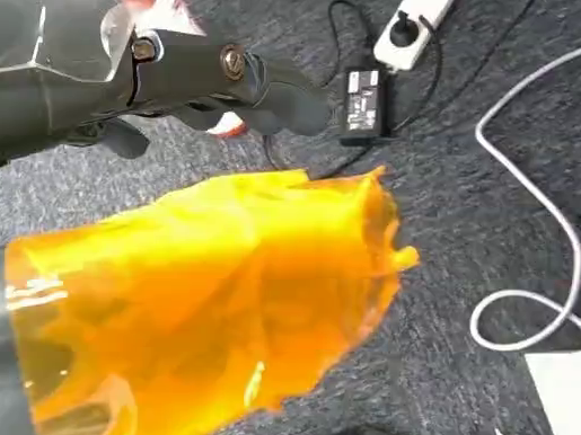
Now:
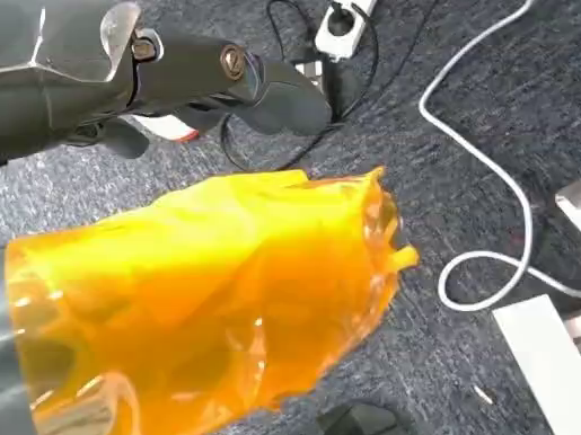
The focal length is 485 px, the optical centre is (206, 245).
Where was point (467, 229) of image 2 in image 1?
[509, 265]
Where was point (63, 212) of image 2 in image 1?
[96, 193]
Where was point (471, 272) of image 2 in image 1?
[507, 310]
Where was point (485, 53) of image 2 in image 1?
[556, 82]
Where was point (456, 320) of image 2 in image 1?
[485, 358]
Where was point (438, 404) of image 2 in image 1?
out of view
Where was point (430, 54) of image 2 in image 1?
[495, 76]
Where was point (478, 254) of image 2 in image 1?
[518, 293]
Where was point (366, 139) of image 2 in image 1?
[414, 157]
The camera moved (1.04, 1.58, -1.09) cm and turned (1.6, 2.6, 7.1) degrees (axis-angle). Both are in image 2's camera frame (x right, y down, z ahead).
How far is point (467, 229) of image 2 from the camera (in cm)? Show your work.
In image 1: (509, 265)
Lens distortion: small
Corrected for the turn = (509, 265) rotated by (-1.6, -2.6, -7.1) degrees = (480, 243)
Shift in y = 243 - 229 = 14 px
Pixels from centre = 243 - 245 = -2 px
Depth = (focal length × move down - pixels from centre × move ahead) / shift = (485 × 1.58 - (-2) × (-1.09)) / 14 = (766.3 - 2.18) / 14 = 764.12 / 14 = 54.6 cm
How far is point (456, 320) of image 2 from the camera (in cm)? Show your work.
In image 1: (485, 358)
Lens distortion: small
Corrected for the turn = (485, 358) rotated by (-1.6, -2.6, -7.1) degrees = (470, 336)
Shift in y = 336 - 320 = 16 px
Pixels from centre = 336 - 245 = 91 px
Depth = (focal length × move down - pixels from centre × move ahead) / shift = (485 × 1.58 - 91 × (-1.09)) / 16 = (766.3 - (-99.19)) / 16 = 865.49 / 16 = 54.1 cm
